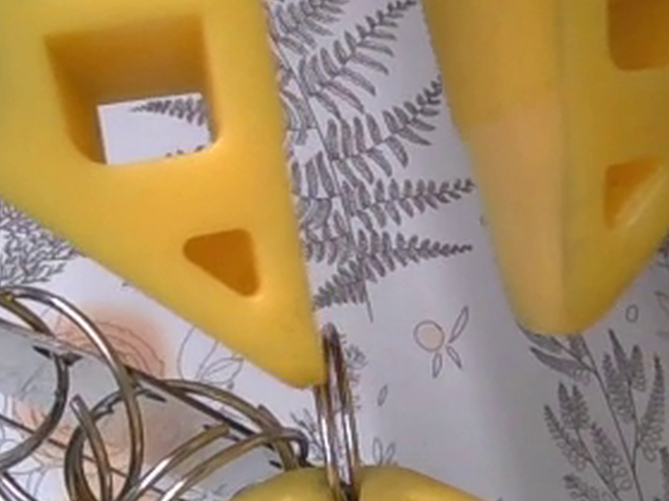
- At what distance from the camera does the spot at pixel (223,478) appear, in meters?
- Its depth is about 0.228 m.
- How long would a straight line from the spot at pixel (610,182) to the spot at pixel (651,285) be, in meters?
- My estimate is 0.203 m.
- Given 0.04 m, is the spot at pixel (610,182) nearer the camera than that? Answer yes or no.
- No.
- How far is the spot at pixel (651,285) from me, looking through this camera, in meters?
- It's 0.269 m away.
- Which of these two is further from the camera: the spot at pixel (321,89), the spot at pixel (646,385)?
- The spot at pixel (321,89) is more distant.
